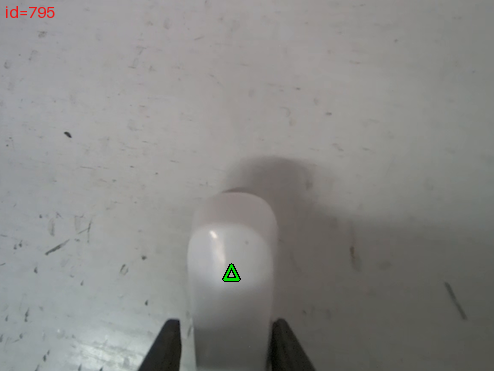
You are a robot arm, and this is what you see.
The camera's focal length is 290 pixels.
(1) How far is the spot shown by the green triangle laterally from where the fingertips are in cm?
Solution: 0.3 to the right
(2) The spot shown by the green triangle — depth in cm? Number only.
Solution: 7.8
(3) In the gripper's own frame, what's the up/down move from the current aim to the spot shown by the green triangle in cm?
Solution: 2.9 up
